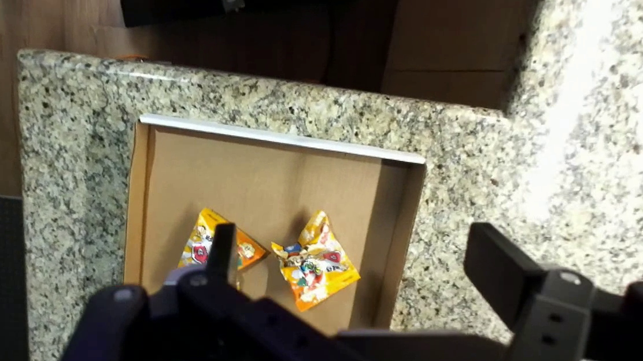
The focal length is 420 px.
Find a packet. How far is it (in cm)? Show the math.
Pixel: (317, 268)
Opposite edges: (283, 276), (340, 245)
Apparent size = √((340 − 283)² + (276 − 245)²) = 65 px
Actual size ≈ 7.9 cm
Distance = focal length × actual size / apparent size = 420 × 7.9 / 65 = 51.0 cm
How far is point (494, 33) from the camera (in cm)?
59.3
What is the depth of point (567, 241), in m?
0.540
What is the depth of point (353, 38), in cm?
128.6
